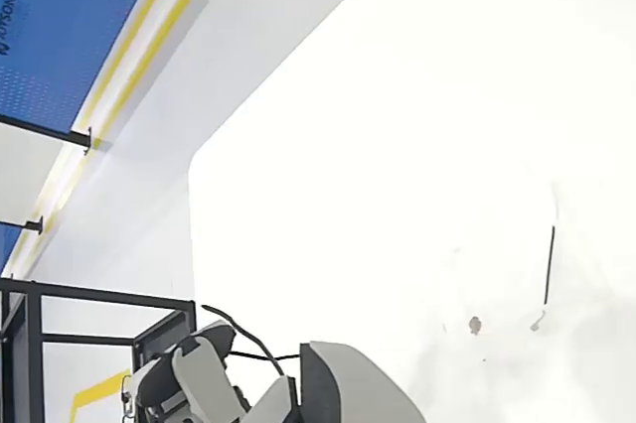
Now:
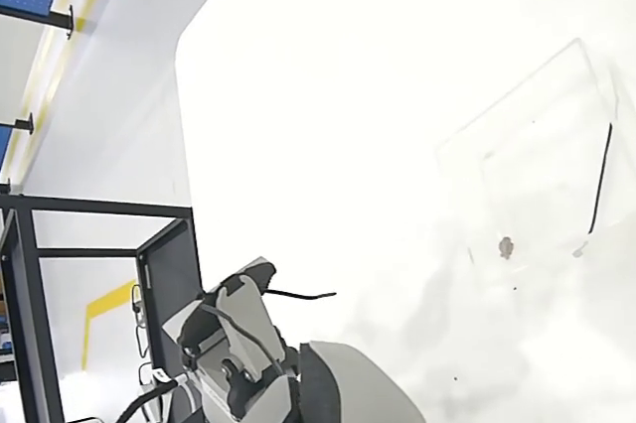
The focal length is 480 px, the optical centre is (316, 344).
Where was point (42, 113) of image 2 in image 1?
[52, 217]
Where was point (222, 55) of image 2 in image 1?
[231, 168]
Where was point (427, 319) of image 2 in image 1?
[409, 391]
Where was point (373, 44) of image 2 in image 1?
[361, 162]
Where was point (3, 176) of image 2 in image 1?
[7, 271]
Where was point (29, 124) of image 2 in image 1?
[38, 226]
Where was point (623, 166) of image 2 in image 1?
[566, 258]
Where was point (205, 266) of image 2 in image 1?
hidden
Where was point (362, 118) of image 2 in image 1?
[352, 220]
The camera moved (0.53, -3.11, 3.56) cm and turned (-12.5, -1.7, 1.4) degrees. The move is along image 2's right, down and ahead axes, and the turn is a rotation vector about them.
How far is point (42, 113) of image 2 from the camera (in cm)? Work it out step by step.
In image 1: (52, 217)
Lens distortion: too large to triangulate
Depth ≈ 334.1 cm
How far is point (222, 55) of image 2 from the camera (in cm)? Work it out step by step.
In image 1: (231, 168)
Lens distortion: too large to triangulate
Depth ≈ 55.0 cm
